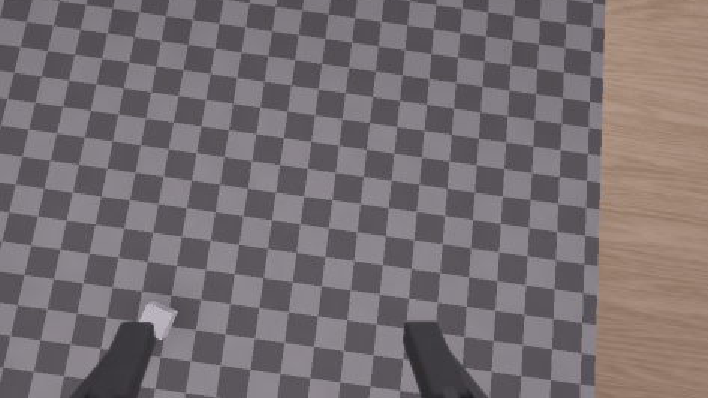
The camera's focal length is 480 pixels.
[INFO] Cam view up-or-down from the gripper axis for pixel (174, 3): Up.
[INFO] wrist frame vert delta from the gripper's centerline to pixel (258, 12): Up: 5.4 centimetres.
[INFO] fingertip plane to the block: 19.1 centimetres.
